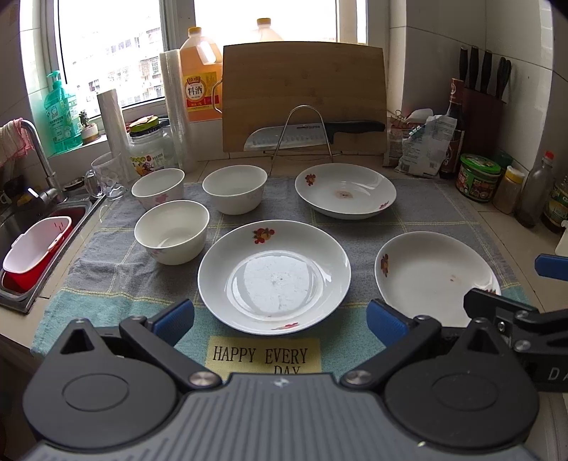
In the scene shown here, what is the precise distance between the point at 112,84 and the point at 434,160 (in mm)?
942

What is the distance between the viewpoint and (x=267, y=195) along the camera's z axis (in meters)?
0.49

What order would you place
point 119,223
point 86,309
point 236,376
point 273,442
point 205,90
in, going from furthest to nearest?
point 205,90 > point 119,223 > point 86,309 > point 236,376 > point 273,442

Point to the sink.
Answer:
[25, 302]

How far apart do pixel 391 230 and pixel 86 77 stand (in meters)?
0.99

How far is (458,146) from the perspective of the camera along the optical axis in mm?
480

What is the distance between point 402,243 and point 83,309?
46.2 centimetres

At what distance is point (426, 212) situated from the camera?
1.423 ft

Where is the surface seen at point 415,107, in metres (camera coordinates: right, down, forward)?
(0.334, -0.326, 0.540)

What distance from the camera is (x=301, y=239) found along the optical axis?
1.198 feet

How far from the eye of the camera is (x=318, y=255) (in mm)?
346

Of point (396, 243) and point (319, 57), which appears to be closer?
point (396, 243)

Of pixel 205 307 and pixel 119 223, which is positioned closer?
pixel 205 307

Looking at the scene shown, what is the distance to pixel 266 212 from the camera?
1.463 ft

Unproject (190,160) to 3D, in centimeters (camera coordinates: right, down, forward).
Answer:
(-21.4, -18.5, 58.4)

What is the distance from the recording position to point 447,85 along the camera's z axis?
19.14 inches

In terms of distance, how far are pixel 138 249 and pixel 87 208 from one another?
11.34 inches

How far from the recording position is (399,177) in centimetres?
54.1
